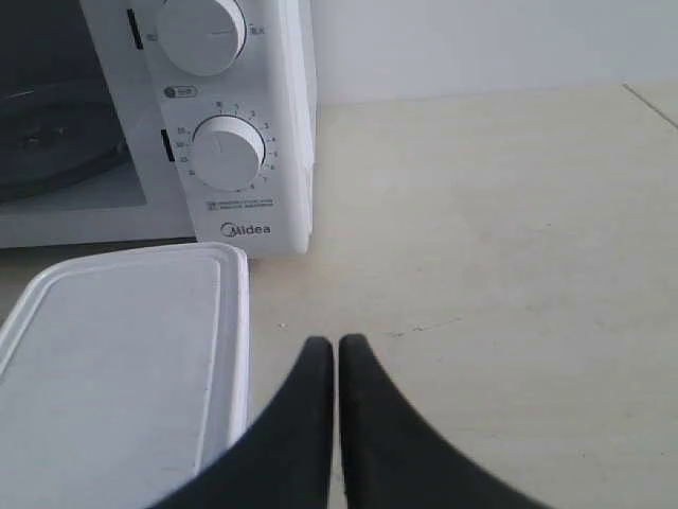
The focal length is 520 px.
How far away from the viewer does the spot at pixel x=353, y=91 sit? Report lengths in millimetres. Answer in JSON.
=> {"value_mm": 670}
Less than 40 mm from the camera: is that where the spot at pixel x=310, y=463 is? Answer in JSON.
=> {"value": false}
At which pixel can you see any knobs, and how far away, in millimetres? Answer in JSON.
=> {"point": [228, 152], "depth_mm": 325}
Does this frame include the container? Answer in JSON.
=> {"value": true}
